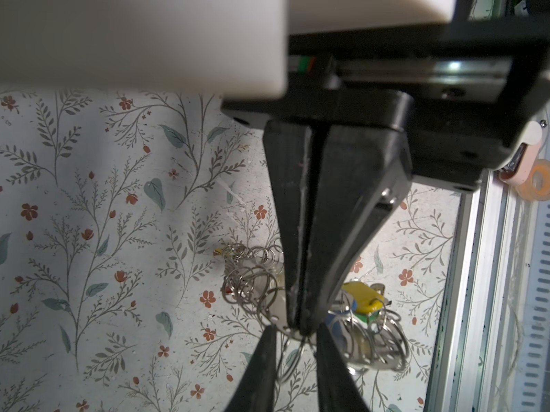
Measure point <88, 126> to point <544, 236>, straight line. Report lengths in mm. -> 552 millimeters or so.
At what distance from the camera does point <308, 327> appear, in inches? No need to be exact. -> Depth: 4 inches.
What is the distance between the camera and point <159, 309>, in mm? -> Estimated at 263 millimeters.
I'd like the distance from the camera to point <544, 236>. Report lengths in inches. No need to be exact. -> About 10 inches.
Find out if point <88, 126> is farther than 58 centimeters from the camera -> Nope
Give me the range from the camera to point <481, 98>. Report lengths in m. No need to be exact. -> Roughly 0.06 meters.
